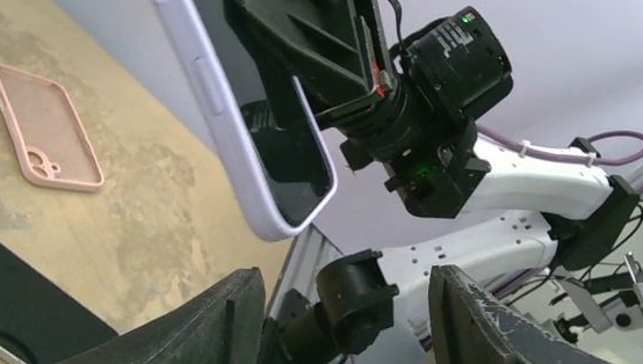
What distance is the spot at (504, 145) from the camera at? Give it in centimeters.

43.7 centimeters or so.

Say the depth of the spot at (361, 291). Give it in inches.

Its depth is about 19.6 inches.

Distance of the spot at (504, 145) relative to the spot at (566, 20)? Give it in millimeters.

Straight line: 345 millimeters.

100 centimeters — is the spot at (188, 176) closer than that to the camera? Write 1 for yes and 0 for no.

1

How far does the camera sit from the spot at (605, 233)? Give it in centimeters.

About 49.6 centimeters.

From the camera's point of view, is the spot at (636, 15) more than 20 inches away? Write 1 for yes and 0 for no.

1

